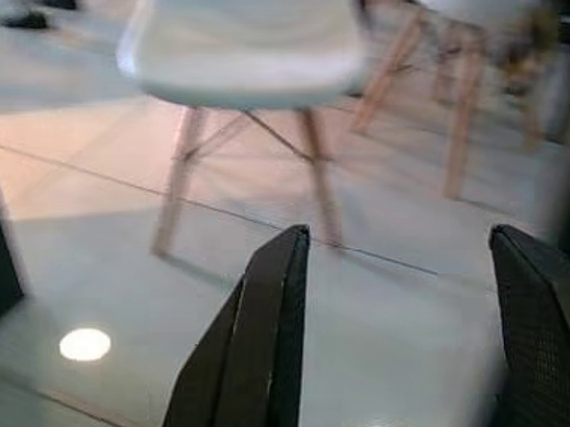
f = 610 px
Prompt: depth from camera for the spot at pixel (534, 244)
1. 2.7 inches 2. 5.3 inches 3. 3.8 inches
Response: 3

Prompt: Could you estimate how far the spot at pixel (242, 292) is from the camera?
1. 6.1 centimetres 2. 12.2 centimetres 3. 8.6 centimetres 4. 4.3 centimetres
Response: 3

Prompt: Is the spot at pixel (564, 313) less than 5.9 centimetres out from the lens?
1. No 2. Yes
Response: 1

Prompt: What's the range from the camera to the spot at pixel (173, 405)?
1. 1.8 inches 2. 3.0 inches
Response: 2

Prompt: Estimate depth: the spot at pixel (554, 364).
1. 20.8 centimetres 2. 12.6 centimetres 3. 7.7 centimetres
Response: 3

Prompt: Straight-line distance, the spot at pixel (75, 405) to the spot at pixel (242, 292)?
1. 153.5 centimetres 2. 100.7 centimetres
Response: 2

